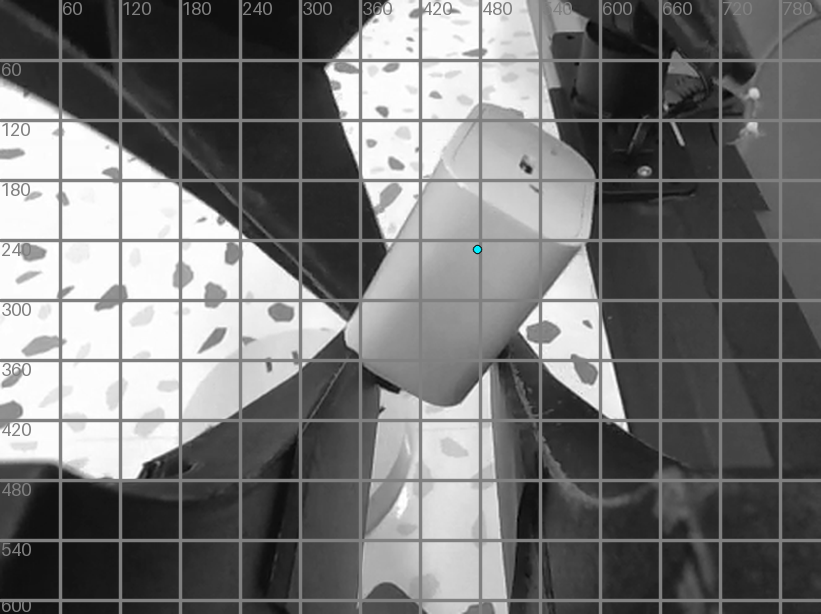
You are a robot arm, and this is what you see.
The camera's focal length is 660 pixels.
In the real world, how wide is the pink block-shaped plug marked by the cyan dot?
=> 2.6 centimeters or so.
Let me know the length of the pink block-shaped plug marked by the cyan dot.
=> I make the pink block-shaped plug marked by the cyan dot about 5.2 centimeters.
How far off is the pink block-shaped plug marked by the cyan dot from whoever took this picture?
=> 10.2 centimeters.
